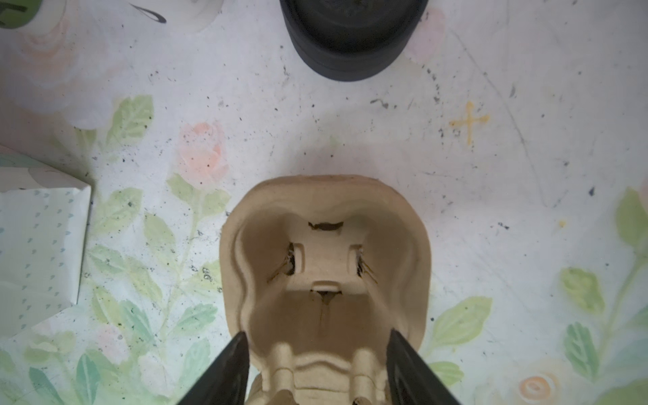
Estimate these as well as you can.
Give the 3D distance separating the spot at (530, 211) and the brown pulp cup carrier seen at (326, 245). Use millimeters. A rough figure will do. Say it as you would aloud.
one hundred forty-nine millimetres

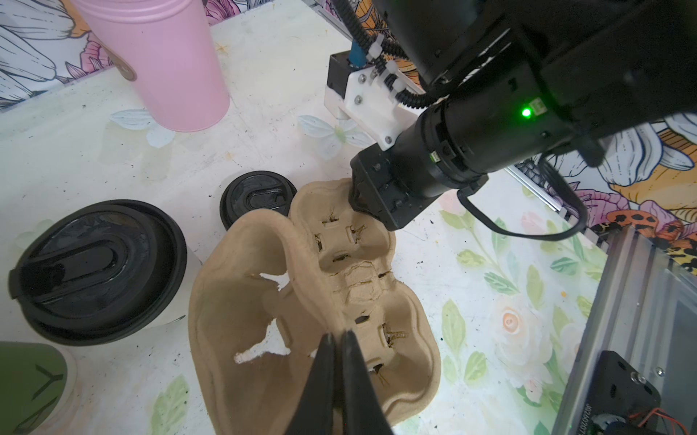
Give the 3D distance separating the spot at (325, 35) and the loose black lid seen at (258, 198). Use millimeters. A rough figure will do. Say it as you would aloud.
three hundred fifty millimetres

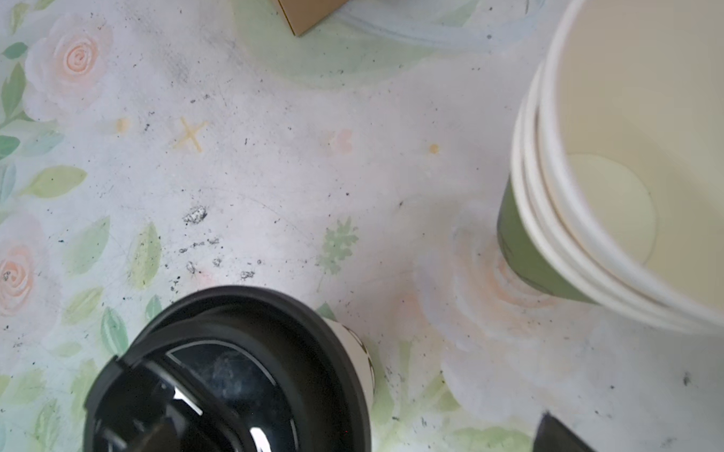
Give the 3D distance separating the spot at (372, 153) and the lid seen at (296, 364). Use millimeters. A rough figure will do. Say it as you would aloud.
one hundred sixty-one millimetres

